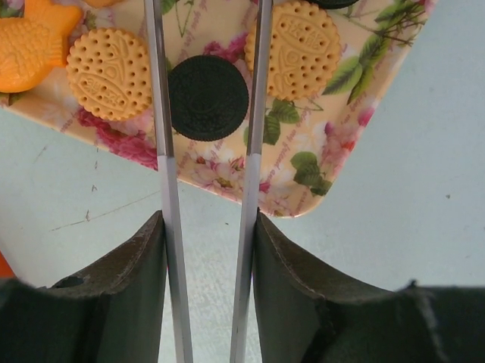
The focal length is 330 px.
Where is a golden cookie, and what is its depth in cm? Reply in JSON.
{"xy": [111, 73], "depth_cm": 17.1}
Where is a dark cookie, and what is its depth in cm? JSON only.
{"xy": [208, 99], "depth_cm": 17.2}
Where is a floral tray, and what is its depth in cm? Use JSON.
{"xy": [344, 114], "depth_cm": 18.3}
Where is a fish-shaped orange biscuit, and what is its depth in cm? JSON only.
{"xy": [22, 44], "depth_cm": 16.3}
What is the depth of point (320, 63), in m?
0.166
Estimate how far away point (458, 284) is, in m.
0.223
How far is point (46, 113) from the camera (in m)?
0.181
